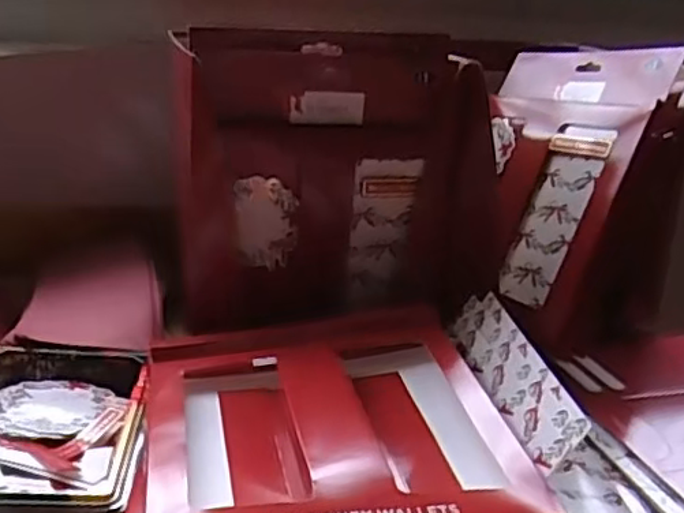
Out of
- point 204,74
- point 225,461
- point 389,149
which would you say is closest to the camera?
point 225,461

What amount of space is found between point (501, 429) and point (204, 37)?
0.330 metres

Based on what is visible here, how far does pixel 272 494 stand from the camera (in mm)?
380

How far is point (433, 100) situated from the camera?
1.854 feet

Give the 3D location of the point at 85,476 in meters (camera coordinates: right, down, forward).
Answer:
(-0.137, 0.117, 0.402)

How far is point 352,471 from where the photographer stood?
369 mm

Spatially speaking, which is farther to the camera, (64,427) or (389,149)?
(389,149)

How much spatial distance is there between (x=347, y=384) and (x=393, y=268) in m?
0.169

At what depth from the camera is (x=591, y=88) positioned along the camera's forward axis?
2.082 feet

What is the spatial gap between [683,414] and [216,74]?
0.485 meters

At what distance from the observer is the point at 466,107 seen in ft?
1.854

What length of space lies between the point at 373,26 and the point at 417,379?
0.552m

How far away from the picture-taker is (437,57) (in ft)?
1.880

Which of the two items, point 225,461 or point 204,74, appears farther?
point 204,74

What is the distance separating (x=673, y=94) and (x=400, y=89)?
21.6cm

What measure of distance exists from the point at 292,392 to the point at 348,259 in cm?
17.5

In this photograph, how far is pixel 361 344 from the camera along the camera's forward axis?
20.21 inches

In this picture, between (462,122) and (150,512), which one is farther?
(462,122)

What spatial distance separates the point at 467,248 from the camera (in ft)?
1.944

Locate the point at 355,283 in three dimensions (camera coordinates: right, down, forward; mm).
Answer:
(11, 21, 599)

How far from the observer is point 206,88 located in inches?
20.58

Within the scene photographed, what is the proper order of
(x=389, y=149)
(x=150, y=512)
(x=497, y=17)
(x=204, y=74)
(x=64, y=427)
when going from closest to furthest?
1. (x=150, y=512)
2. (x=64, y=427)
3. (x=204, y=74)
4. (x=389, y=149)
5. (x=497, y=17)

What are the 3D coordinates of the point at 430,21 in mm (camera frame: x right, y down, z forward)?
(103, -274, 892)
